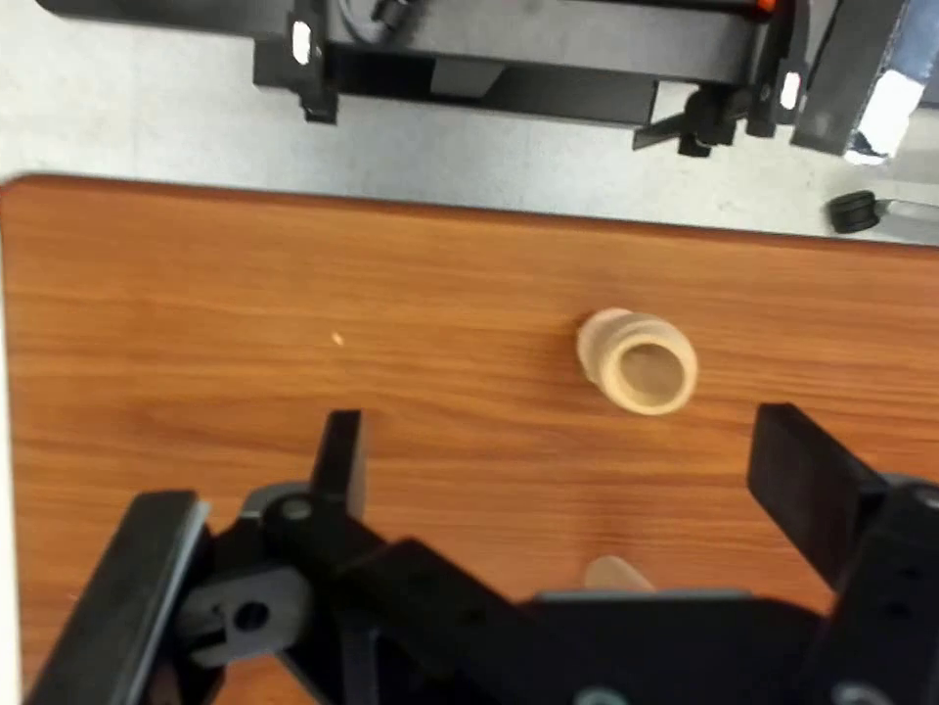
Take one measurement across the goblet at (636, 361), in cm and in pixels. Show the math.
Real size ≈ 5.1 cm
Edges: (626, 410), (646, 314)
Size in the image = √((646 − 626)² + (410 − 314)²) = 98 px
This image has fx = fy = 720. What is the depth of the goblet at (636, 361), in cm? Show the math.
Distance from the camera = focal length × real size ÷ size in the image = 720 × 5.1 ÷ 98 = 37.5 cm
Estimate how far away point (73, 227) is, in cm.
39.7
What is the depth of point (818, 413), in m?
0.453
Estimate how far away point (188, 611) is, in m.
0.102
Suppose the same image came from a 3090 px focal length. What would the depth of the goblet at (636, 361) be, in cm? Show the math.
Distance from the camera = focal length × real size ÷ size in the image = 3090 × 5.1 ÷ 98 = 160.8 cm
